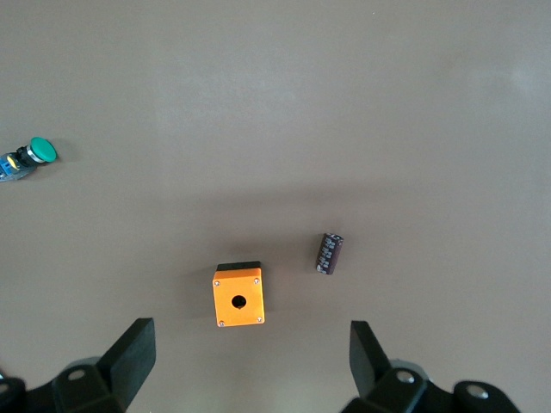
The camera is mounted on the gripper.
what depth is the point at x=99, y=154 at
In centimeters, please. 49.9 centimeters
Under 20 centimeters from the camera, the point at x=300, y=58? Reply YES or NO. NO
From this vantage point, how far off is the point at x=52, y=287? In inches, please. 21.2 inches
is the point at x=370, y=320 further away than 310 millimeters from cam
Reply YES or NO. YES
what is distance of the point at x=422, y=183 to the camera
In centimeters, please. 53.5 centimeters
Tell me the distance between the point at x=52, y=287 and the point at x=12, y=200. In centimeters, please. 15.1 centimeters
